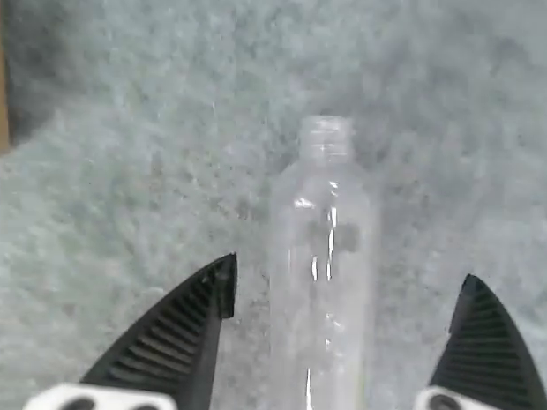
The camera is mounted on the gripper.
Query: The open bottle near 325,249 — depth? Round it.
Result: Around 18 cm.
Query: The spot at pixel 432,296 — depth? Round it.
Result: Around 19 cm.
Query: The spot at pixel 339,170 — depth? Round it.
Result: Around 17 cm.
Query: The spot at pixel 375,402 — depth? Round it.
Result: Around 20 cm.
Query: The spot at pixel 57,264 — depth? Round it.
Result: Around 17 cm.
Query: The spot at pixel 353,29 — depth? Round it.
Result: Around 16 cm.
